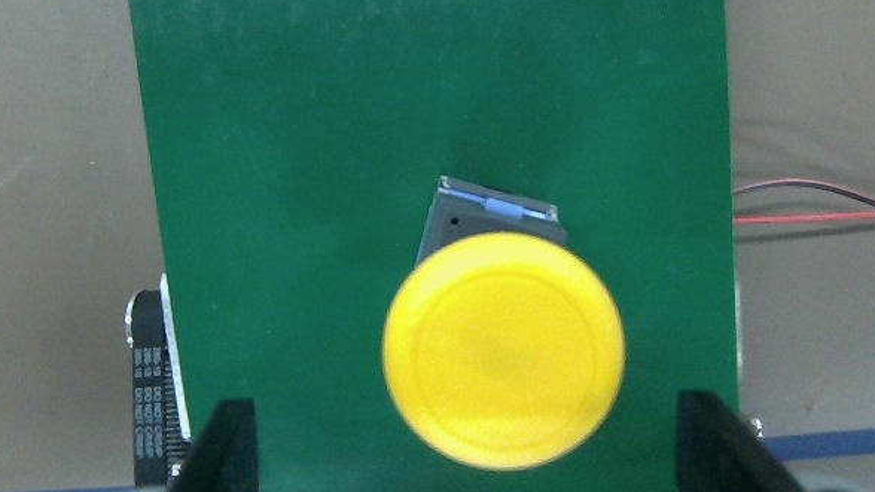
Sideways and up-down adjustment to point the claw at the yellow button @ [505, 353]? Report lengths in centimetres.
Right by 0.6 cm / up by 2.4 cm

